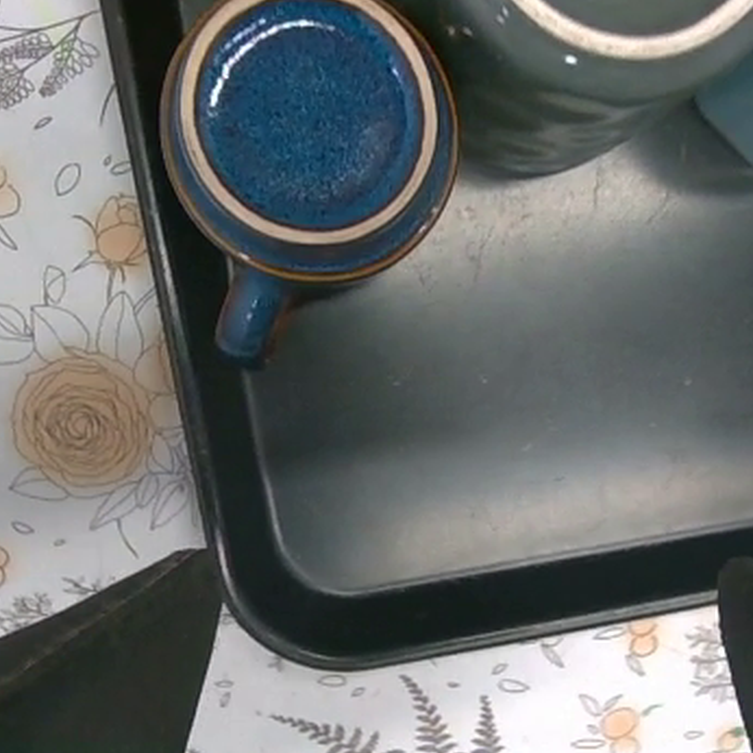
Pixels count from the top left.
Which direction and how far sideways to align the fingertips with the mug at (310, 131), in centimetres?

Left: 3.2cm.

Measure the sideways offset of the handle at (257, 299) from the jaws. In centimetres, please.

Left: 5.1cm.

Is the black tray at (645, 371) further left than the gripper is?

No.

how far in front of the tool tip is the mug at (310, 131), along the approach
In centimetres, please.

7.7cm.

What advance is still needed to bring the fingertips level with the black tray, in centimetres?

11.6cm.

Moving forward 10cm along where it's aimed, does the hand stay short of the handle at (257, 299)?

No.

